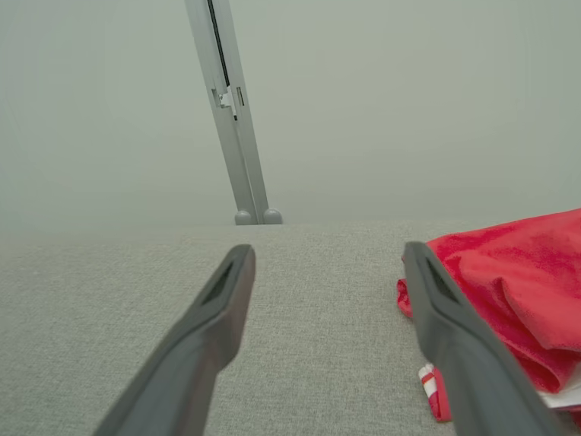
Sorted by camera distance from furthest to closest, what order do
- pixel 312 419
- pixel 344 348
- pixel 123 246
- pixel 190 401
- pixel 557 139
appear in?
1. pixel 557 139
2. pixel 123 246
3. pixel 344 348
4. pixel 312 419
5. pixel 190 401

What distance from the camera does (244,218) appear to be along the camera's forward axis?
2.865ft

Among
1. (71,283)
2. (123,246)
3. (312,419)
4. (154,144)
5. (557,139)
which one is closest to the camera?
(312,419)

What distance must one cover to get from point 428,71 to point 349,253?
44.2 cm

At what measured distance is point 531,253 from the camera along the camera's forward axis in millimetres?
259

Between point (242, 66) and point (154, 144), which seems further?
point (154, 144)

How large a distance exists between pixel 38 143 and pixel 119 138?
0.21m

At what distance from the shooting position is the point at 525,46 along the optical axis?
61.1 cm

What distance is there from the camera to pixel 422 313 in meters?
0.09

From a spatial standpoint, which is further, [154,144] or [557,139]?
[154,144]

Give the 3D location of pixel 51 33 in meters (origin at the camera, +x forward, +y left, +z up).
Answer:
(0.767, 0.475, 0.368)

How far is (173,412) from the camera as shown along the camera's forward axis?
0.06 meters

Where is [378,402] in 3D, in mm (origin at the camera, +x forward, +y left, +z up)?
(233, -56, -117)

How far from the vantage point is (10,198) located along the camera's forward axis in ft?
3.18

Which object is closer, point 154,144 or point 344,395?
point 344,395

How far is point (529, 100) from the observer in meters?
0.65

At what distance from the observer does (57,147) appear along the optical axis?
881 mm

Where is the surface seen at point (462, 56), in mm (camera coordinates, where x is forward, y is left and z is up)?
(638, -302, 283)

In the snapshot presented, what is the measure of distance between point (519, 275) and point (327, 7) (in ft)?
1.91

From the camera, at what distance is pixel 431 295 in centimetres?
8.7

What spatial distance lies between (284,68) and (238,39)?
100 millimetres

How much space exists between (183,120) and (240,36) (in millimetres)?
211

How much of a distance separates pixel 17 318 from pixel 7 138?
700 mm
